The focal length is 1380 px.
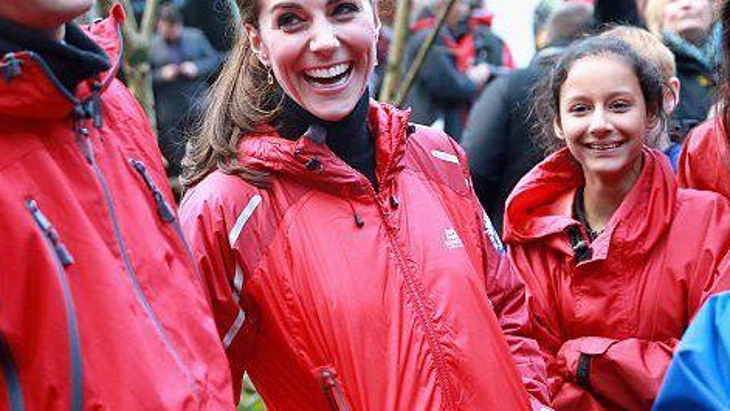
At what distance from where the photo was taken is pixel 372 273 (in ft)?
11.0

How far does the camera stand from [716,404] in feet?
8.16

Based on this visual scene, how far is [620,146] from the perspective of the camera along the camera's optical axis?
13.6 feet

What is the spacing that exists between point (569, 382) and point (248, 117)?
3.72ft

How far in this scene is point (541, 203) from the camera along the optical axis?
4.25m

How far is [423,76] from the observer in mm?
9875

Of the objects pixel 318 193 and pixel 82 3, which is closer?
pixel 82 3

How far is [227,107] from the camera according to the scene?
3709 mm

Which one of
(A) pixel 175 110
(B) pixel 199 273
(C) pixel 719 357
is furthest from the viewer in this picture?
(A) pixel 175 110

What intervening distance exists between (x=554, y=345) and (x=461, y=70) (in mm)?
6772

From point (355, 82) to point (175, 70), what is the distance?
8.90 meters

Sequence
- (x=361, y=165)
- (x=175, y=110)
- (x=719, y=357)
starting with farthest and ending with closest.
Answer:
(x=175, y=110)
(x=361, y=165)
(x=719, y=357)

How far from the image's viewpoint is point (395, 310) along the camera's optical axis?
3326 mm

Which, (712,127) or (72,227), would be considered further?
(712,127)

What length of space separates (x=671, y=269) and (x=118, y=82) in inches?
63.4

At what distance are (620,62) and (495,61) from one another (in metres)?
7.18

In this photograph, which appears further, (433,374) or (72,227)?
(433,374)

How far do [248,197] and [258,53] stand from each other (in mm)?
503

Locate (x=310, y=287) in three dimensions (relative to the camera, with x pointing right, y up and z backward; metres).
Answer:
(-0.13, -0.20, -3.33)

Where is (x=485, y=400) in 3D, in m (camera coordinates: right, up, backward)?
(0.29, -0.47, -3.33)

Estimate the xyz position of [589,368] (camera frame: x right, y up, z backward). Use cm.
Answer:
(61, -44, -373)

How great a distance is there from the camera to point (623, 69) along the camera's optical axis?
4.28 metres

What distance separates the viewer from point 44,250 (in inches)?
98.6
